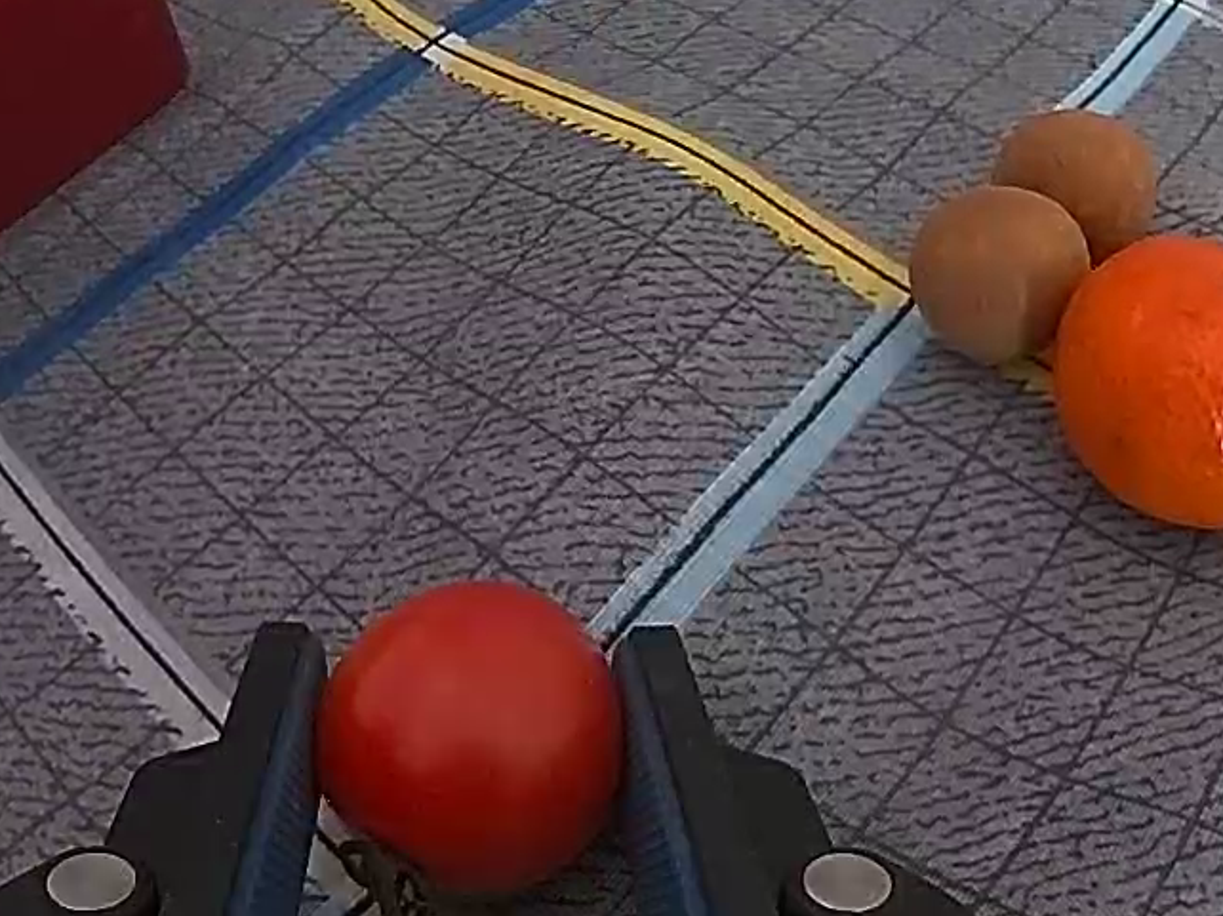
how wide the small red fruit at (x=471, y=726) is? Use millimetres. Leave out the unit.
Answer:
29
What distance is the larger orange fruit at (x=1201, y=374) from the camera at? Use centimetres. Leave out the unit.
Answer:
11.0
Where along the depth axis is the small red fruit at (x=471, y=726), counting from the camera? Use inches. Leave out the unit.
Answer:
4.0
